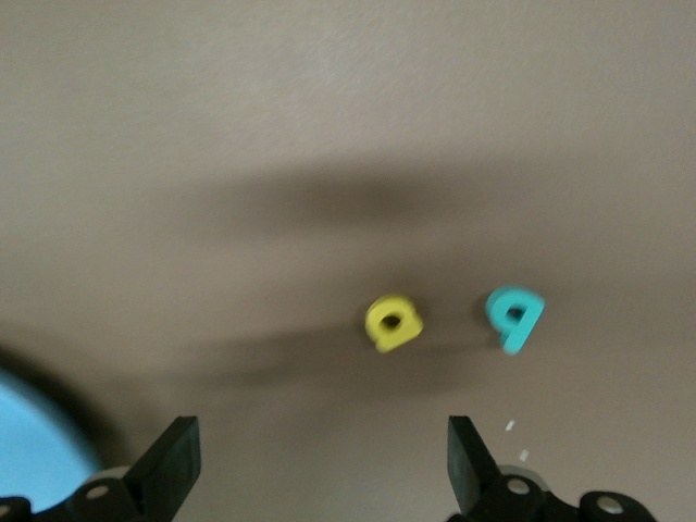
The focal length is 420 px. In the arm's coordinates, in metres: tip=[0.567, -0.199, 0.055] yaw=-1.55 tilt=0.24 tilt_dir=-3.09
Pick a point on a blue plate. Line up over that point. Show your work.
Blue plate: pixel (32, 446)
Where the gripper would land: (330, 345)
Gap right in the image: about -0.164 m
Gap up in the image: about -0.052 m
Image right, in the arm's axes = (cos(yaw), sin(yaw)) = (cos(-1.55), sin(-1.55)) = (0.021, -1.000)
Image up, in the arm's axes = (-sin(yaw), cos(yaw)) = (1.000, 0.021)
Move = gap right * image right + gap up * image up = -0.164 * (0.021, -1.000) + (-0.052) * (1.000, 0.021) = (-0.055, 0.163) m
Goal = tip + move = (0.567, -0.199) + (-0.055, 0.163) = (0.512, -0.036) m
Distance to move = sqrt((-0.055)^2 + 0.163^2) = 0.172 m
Lined up before the move (within 0.02 m)? 0.172 >= 0.02, so no
